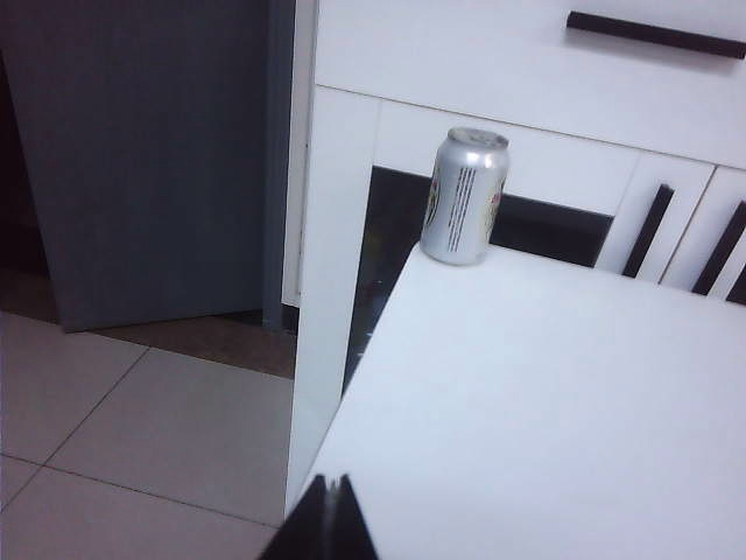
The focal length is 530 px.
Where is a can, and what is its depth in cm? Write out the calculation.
Pixel: (465, 196)
Opposite edges: (452, 263), (478, 129)
Size in the image = √((478 − 452)² + (263 − 129)²) = 136 px
Physical size ≈ 12.2 cm
Distance = focal length × physical size ÷ size in the image = 530 × 12.2 ÷ 136 = 47.5 cm
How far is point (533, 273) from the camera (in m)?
0.508
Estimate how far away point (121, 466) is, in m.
1.183
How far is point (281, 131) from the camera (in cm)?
130.0
